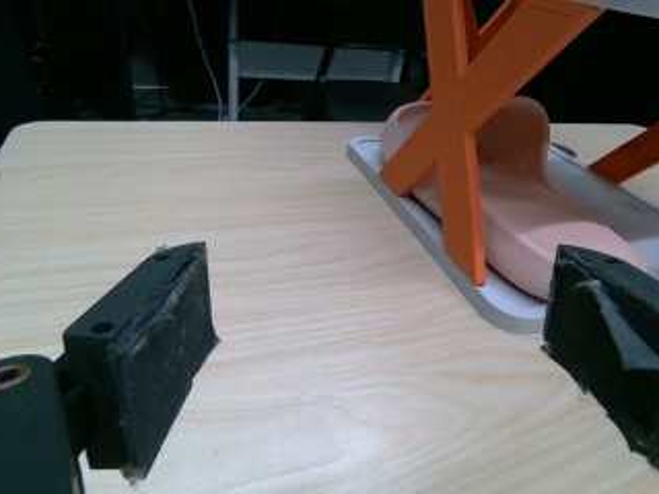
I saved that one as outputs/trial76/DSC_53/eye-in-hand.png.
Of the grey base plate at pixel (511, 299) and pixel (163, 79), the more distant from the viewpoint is pixel (163, 79).
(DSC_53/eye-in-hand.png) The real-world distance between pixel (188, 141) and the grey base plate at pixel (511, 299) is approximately 311 mm.
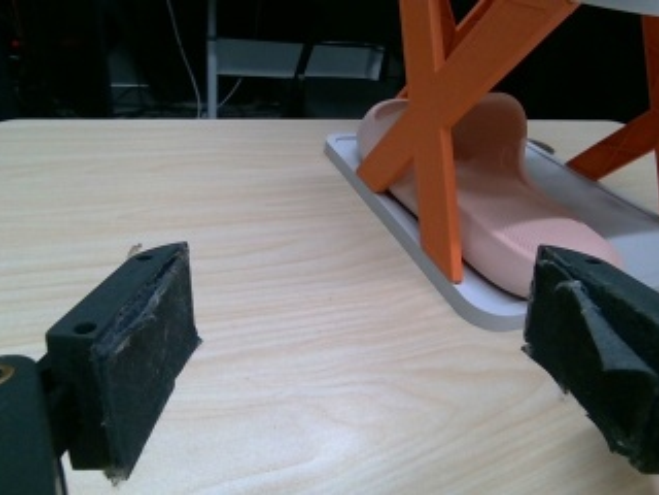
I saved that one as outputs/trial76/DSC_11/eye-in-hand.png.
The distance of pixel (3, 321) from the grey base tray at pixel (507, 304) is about 261 mm.
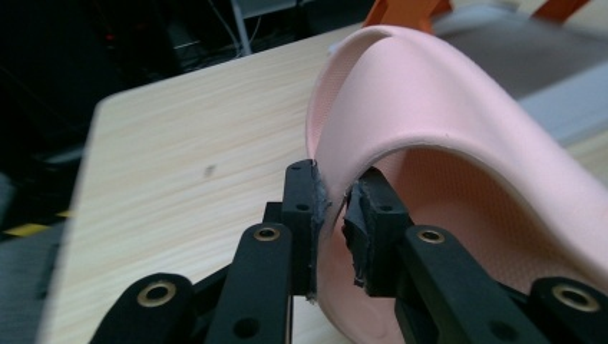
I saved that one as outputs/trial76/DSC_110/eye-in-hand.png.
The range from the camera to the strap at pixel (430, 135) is 85 mm.
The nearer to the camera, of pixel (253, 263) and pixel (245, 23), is pixel (253, 263).
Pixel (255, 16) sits 1929 mm from the camera.
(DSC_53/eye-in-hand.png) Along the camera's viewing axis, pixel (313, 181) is 373 mm out.
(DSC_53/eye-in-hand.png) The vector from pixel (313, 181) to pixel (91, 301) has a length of 196 mm.
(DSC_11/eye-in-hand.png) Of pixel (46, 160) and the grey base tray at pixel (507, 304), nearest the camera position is the grey base tray at pixel (507, 304).
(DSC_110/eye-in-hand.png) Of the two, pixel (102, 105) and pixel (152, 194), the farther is pixel (102, 105).
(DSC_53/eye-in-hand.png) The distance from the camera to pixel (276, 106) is 2165 mm.
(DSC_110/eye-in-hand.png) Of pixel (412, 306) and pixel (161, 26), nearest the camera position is pixel (412, 306).
